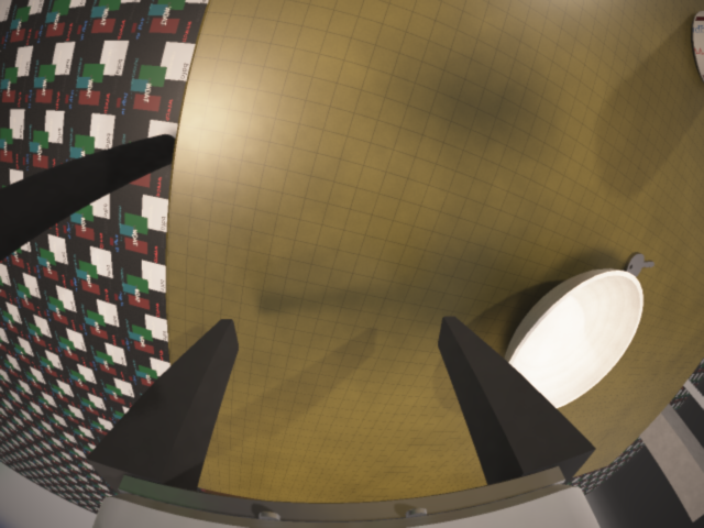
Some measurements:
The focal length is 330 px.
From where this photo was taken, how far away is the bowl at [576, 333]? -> From the viewpoint of this photo, the bowl at [576, 333] is 19.7 centimetres away.
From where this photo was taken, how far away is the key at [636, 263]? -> From the viewpoint of this photo, the key at [636, 263] is 17.4 centimetres away.
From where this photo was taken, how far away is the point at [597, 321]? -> From the viewpoint of this photo, the point at [597, 321] is 19.0 centimetres away.
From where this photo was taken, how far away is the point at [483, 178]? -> From the viewpoint of this photo, the point at [483, 178] is 14.4 centimetres away.
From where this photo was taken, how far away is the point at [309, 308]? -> From the viewpoint of this photo, the point at [309, 308] is 16.9 centimetres away.
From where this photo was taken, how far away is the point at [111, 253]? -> From the viewpoint of this photo, the point at [111, 253] is 88.2 centimetres away.
